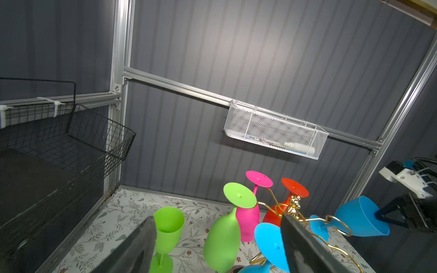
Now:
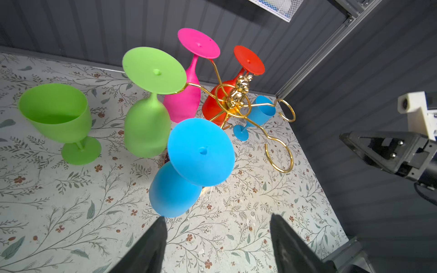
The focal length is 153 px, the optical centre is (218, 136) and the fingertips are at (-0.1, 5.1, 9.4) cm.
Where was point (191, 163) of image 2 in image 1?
[272, 254]
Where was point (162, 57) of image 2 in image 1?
[240, 187]
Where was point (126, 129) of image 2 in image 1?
[209, 240]
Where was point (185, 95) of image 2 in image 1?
[250, 214]
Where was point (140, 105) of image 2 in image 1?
[224, 218]
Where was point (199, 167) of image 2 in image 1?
[277, 257]
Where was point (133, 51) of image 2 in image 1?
[226, 185]
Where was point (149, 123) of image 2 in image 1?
[228, 234]
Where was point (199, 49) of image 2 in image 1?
[259, 181]
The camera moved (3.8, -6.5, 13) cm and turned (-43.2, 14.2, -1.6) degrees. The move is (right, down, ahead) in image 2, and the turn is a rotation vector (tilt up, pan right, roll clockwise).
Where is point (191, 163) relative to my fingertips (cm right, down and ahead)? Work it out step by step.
Same point in image 1: (272, 254)
Lens distortion: small, but non-square pixels can throw off triangulation
Depth: about 15.2 cm
Right of the camera: about -2.7 cm
Down from the camera: about 2.4 cm
From the fingertips = (right, down, depth) - fingertips = (-2.7, 2.4, 15.2) - (-0.1, 5.1, 9.4) = (-2.6, -2.7, 5.8) cm
Would the fingertips close on that exact spot? no
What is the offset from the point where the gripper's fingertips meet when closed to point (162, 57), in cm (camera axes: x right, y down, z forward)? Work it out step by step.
Same point in image 1: (240, 187)
Lens distortion: small
With the camera's turn undone = (240, 187) rotated by (43.2, -14.2, 1.6) degrees = (200, 65)
Parallax in x = 200 - 162 = 38 px
Pixels from centre = 200 - 218 = -18 px
Depth = (focal length * move right - pixels from centre * move ahead) / parallax = (153 * 3.8 - (-18) * 13) / 38 = (581.4 - (-234)) / 38 = 815.4 / 38 = 21.5 cm
Right of the camera: about -7.9 cm
Down from the camera: about -10.3 cm
From the fingertips = (right, down, depth) - fingertips = (-7.9, -10.3, 21.5) - (-0.1, 5.1, 9.4) = (-7.8, -15.4, 12.1) cm
Would the fingertips close on that exact spot? no
